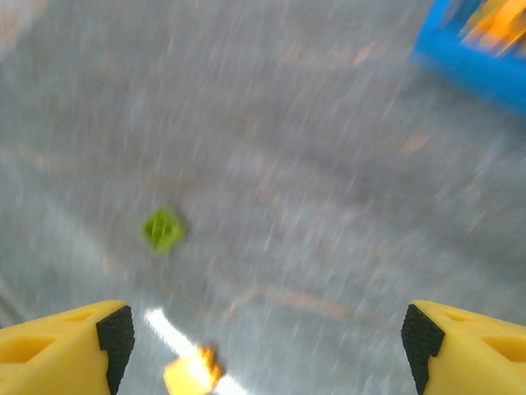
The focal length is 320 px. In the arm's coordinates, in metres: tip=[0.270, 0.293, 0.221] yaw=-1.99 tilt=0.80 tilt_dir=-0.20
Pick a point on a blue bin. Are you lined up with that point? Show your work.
Blue bin: at (496, 78)
Where the gripper would land if it went straight down: (318, 306)
Gap right in the image ~ 0.155 m
Gap up in the image ~ 0.174 m
Image right, in the arm's axes = (cos(yaw), sin(yaw)) = (cos(-1.99), sin(-1.99)) = (-0.407, -0.913)
Image up, in the arm's axes = (-sin(yaw), cos(yaw)) = (0.913, -0.407)
Move = gap right * image right + gap up * image up = 0.155 * (-0.407, -0.913) + 0.174 * (0.913, -0.407) = (0.096, -0.212) m
Target = tip + move = (0.270, 0.293) + (0.096, -0.212) = (0.366, 0.081) m
Distance to move = sqrt(0.096**2 + (-0.212)**2) = 0.233 m
Lined up (within 0.02 m)? 0.233 >= 0.02, so no
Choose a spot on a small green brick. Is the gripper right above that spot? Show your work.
Small green brick: at (165, 230)
Where the gripper would land if it went straight down: (318, 306)
Gap right in the image ~ -0.140 m
Gap up in the image ~ 0.069 m
Image right, in the arm's axes = (cos(yaw), sin(yaw)) = (cos(-1.99), sin(-1.99)) = (-0.407, -0.913)
Image up, in the arm's axes = (-sin(yaw), cos(yaw)) = (0.913, -0.407)
Move = gap right * image right + gap up * image up = -0.140 * (-0.407, -0.913) + 0.069 * (0.913, -0.407) = (0.120, 0.100) m
Target = tip + move = (0.270, 0.293) + (0.120, 0.100) = (0.390, 0.393) m
Distance to move = sqrt(0.120**2 + 0.100**2) = 0.156 m
Lined up (within 0.02 m)? 0.156 >= 0.02, so no
